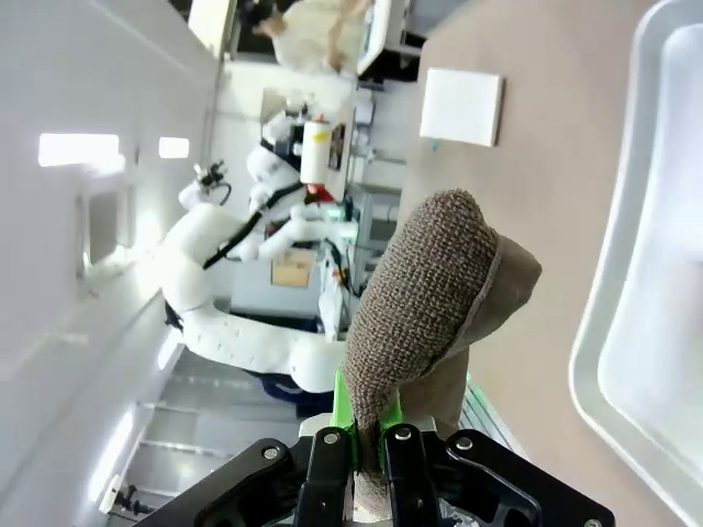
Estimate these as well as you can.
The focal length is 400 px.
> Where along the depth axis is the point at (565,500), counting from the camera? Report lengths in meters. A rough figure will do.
about 0.07 meters
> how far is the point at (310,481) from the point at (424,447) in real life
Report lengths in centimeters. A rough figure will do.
about 3 centimeters
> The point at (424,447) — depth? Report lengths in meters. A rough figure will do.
about 0.10 meters
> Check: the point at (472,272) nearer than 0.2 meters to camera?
yes
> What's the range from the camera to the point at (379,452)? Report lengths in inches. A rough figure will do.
about 4 inches
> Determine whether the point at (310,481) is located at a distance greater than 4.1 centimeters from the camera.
yes
